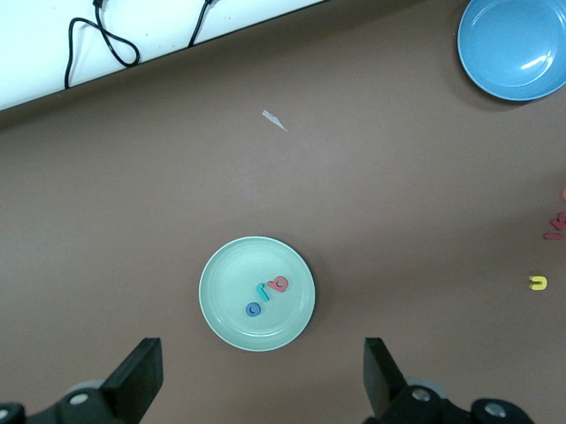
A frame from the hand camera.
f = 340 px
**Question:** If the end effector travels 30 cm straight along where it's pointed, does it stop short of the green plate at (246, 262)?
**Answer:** Yep

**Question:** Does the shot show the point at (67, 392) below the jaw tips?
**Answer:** Yep

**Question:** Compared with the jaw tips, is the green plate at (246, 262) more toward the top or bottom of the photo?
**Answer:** Top

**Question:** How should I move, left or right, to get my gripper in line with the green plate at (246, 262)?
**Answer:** Left

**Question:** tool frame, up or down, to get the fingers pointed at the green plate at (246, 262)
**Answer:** Down

